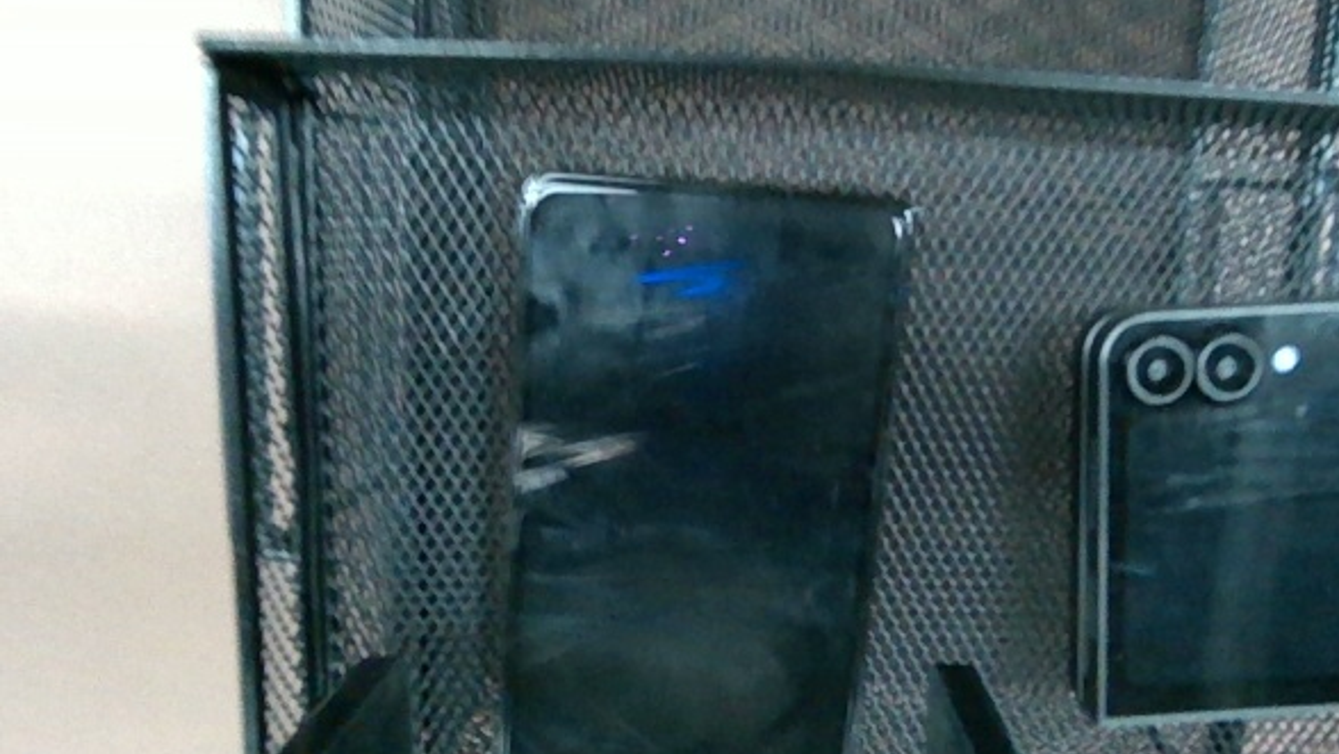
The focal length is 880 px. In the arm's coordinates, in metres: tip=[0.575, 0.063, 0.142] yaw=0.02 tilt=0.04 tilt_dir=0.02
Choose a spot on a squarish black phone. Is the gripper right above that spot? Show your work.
Squarish black phone: at (1276, 522)
Where the gripper would land: (677, 661)
Offset right in the picture ~ 0.116 m
Offset up in the picture ~ 0.027 m
Picture right, in the arm's axes = (cos(yaw), sin(yaw)) = (cos(0.02), sin(0.02)) = (1.000, 0.020)
Picture up, in the arm's axes = (-sin(yaw), cos(yaw)) = (-0.020, 1.000)
Move = offset right * picture right + offset up * picture up = 0.116 * (1.000, 0.020) + 0.027 * (-0.020, 1.000) = (0.115, 0.029) m
New position = tip + move = (0.575, 0.063) + (0.115, 0.029) = (0.690, 0.092) m
Length of the move = sqrt(0.115**2 + 0.029**2) = 0.119 m
Lined up (within 0.02 m)? 0.119 >= 0.02, so no
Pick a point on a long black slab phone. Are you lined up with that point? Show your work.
Long black slab phone: at (684, 543)
Where the gripper would land: (677, 661)
Offset right in the picture ~ 0.002 m
Offset up in the picture ~ 0.024 m
Picture right, in the arm's axes = (cos(yaw), sin(yaw)) = (cos(0.02), sin(0.02)) = (1.000, 0.020)
Picture up, in the arm's axes = (-sin(yaw), cos(yaw)) = (-0.020, 1.000)
Move = offset right * picture right + offset up * picture up = 0.002 * (1.000, 0.020) + 0.024 * (-0.020, 1.000) = (0.002, 0.024) m
New position = tip + move = (0.575, 0.063) + (0.002, 0.024) = (0.577, 0.087) m
Length of the move = sqrt(0.002**2 + 0.024**2) = 0.024 m
Lined up (within 0.02 m)? 0.024 >= 0.02, so no
